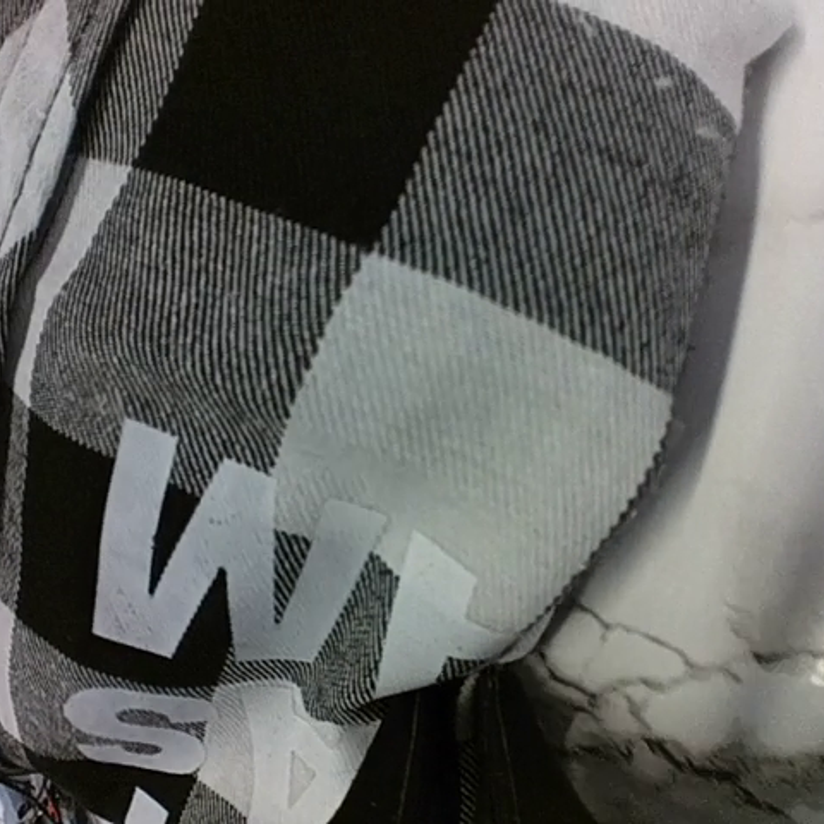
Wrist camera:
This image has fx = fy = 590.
Tell me: right or left, which direction moves the gripper away from the fabric at pixel (321,284)? Answer in JSON.
Answer: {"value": "right"}
Hey, if I want the gripper to keep clear of the fabric at pixel (321,284), should it head down or up in the picture? Answer in JSON.
Answer: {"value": "down"}
